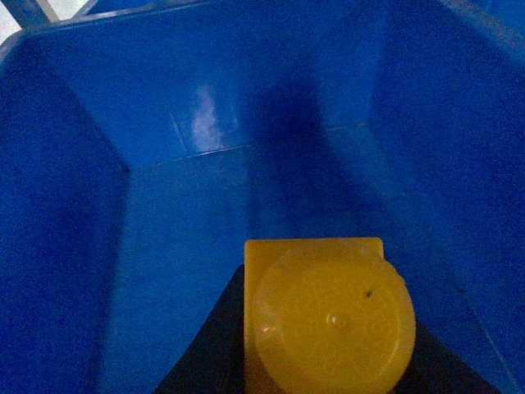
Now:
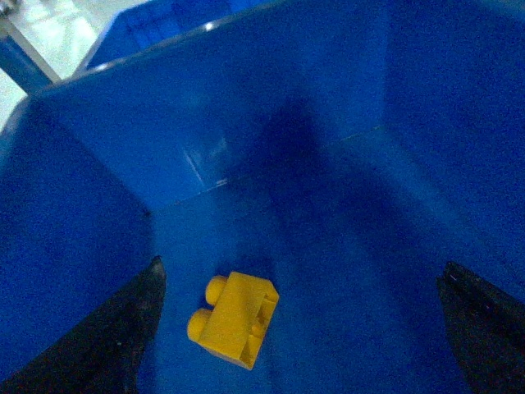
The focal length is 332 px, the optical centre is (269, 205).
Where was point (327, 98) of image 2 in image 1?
[318, 88]
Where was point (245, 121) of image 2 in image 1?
[236, 95]
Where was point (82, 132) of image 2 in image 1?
[72, 76]
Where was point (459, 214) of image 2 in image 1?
[418, 217]
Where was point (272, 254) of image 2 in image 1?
[241, 226]
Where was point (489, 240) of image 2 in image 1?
[439, 244]
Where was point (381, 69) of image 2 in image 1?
[374, 69]
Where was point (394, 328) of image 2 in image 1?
hidden
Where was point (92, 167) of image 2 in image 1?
[77, 113]
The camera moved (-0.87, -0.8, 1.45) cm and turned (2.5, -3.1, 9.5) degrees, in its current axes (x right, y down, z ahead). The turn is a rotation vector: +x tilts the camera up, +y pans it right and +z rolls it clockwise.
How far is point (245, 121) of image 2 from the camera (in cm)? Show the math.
Same point in image 1: (236, 95)
Lens distortion: small
Without the rotation = (236, 95) rotated by (-2.5, 3.1, -9.5) degrees = (238, 117)
Parallax in x = 238 - 245 = -7 px, too small to triangulate
Depth by eye: about 34.3 cm
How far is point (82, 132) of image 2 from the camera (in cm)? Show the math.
Same point in image 1: (72, 76)
Lens distortion: small
Without the rotation = (72, 76) rotated by (-2.5, 3.1, -9.5) degrees = (82, 127)
Parallax in y = 127 - 132 = -5 px, too small to triangulate
Depth by eye: about 30.7 cm
